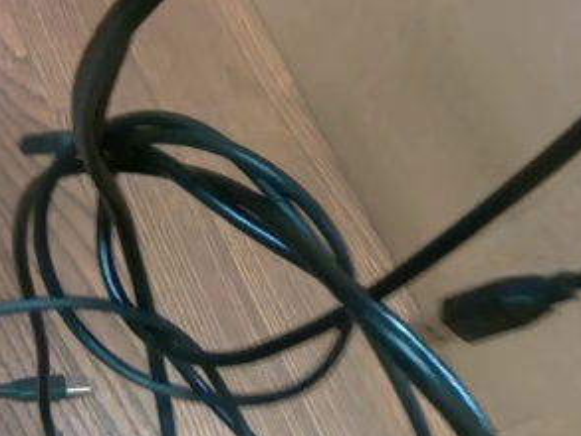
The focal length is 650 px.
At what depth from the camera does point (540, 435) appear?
49.6cm

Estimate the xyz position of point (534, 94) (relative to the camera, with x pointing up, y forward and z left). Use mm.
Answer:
(93, 474, -183)

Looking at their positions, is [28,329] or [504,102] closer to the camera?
[28,329]

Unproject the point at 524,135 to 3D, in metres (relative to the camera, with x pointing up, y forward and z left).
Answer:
(0.063, 0.483, -0.179)

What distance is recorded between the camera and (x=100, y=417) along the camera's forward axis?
376mm

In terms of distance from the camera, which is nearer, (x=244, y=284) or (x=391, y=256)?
(x=244, y=284)

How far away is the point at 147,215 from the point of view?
1.546ft

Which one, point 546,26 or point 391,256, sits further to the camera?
point 391,256

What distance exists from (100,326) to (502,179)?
31.7 centimetres

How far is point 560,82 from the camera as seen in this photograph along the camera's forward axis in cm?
45.8

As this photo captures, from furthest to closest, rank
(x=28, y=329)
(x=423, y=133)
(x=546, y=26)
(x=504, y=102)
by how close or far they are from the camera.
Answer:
(x=423, y=133)
(x=504, y=102)
(x=546, y=26)
(x=28, y=329)

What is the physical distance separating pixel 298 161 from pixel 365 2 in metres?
0.153

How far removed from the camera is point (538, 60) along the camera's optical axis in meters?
0.469

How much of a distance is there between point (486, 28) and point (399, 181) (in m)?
0.148

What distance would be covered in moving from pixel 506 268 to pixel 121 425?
0.312 metres

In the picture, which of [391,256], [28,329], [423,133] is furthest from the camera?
[391,256]

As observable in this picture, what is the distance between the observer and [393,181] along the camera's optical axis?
580mm

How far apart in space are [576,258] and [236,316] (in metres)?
0.254

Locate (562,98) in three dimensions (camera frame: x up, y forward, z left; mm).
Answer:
(87, 458, -198)

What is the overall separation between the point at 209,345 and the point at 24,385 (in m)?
0.119

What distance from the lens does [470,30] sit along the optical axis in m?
0.508

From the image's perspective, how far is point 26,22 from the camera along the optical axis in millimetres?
511

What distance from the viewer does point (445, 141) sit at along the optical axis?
0.536 m
